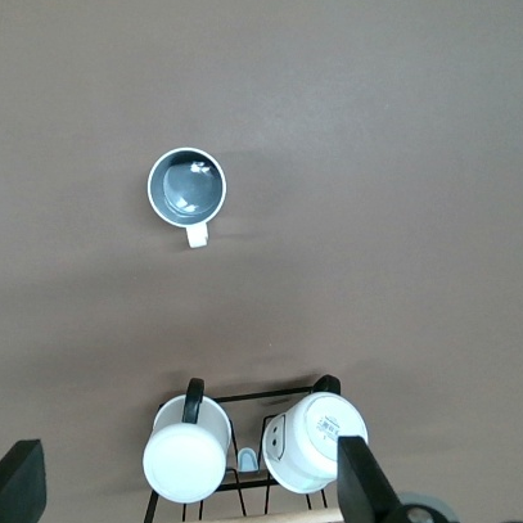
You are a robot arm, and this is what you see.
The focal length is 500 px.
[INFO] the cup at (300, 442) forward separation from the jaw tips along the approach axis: 33.3 cm
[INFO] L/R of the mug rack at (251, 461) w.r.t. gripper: right
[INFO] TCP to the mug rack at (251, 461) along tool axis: 36.1 cm
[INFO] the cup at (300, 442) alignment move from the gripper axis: 9.2 cm to the right / 16.4 cm down
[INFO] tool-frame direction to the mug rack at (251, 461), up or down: down
